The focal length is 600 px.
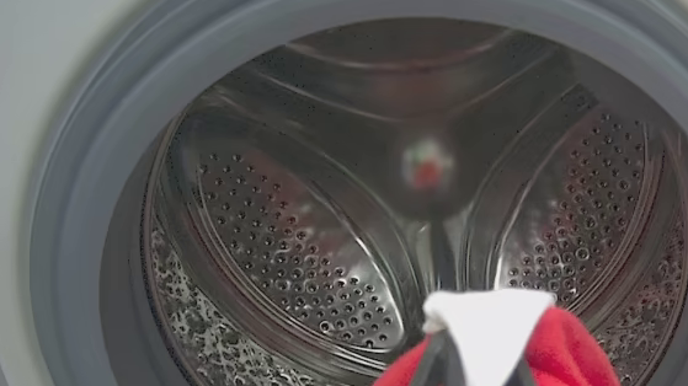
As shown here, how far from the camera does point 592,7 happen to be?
0.676 feet

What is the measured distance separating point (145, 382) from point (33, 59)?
0.15 metres

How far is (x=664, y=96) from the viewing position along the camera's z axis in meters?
0.20

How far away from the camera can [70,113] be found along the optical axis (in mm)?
246

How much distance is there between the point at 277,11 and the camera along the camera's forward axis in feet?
0.75

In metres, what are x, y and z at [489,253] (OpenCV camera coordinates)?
(0.149, 0.062, 0.615)

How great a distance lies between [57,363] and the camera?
278mm

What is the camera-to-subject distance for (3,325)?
277 millimetres

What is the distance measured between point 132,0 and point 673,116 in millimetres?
192

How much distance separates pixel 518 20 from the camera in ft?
0.70

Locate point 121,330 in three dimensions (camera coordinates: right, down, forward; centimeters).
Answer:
(-9.9, 6.3, 29.2)

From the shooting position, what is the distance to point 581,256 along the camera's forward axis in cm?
60.7

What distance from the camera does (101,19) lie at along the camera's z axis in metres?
0.23

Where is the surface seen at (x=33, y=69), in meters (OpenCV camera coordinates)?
(-0.105, -0.041, 0.242)
